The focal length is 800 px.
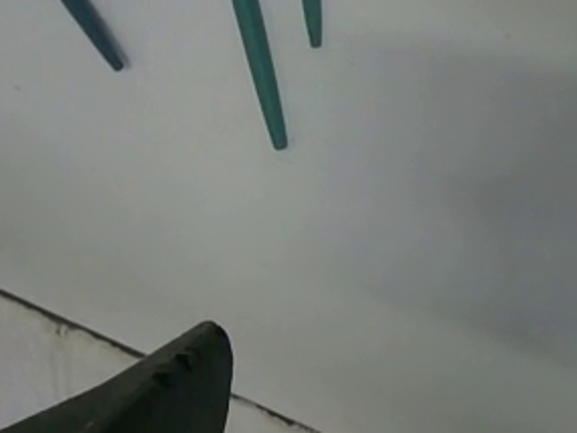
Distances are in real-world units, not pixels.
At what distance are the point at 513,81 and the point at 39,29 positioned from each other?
212mm

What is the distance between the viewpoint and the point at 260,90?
0.956 ft

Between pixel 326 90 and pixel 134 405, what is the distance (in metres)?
0.186

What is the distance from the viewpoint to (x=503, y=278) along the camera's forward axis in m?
0.258

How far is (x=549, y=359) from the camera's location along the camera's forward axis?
0.257m

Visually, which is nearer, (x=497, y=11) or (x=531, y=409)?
(x=497, y=11)

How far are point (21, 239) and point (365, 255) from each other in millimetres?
199

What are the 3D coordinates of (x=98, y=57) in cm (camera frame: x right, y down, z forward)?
(-7.5, -6.4, 34.0)

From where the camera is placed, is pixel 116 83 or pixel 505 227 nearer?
pixel 505 227

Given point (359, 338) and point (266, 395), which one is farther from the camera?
point (266, 395)

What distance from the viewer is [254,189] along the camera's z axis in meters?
0.312

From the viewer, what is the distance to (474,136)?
24.8cm

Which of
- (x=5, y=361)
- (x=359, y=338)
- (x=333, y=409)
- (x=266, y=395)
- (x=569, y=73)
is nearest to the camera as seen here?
(x=569, y=73)

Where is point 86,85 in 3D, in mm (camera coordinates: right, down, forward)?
(-82, -54, 350)

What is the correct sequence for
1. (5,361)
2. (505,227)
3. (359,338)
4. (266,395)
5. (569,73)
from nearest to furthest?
1. (569,73)
2. (505,227)
3. (359,338)
4. (266,395)
5. (5,361)

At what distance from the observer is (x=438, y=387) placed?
0.952 feet

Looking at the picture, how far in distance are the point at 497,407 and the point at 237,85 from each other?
0.492 ft

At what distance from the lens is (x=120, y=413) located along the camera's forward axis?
0.105 m

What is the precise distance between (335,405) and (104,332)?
13.1 centimetres

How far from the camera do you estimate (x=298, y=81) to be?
0.928 ft

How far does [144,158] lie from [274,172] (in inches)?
2.62

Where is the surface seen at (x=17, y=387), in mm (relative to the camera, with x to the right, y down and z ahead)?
(-140, 90, 453)

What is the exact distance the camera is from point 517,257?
0.827 feet
